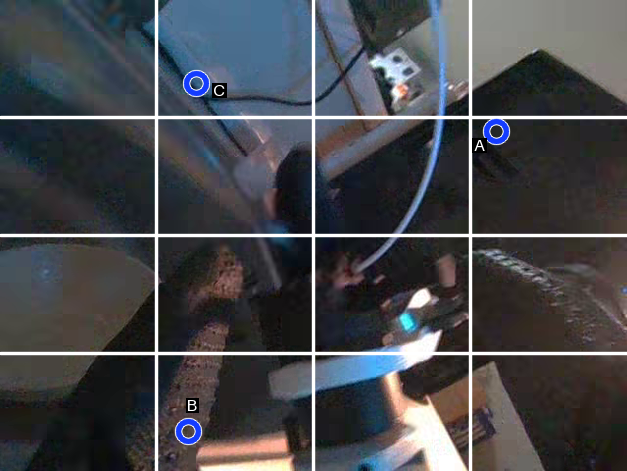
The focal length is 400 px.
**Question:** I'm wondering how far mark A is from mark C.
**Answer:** 39.6 centimetres

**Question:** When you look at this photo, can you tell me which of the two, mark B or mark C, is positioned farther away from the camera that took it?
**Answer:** Mark C

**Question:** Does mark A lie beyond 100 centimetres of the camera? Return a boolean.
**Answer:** False

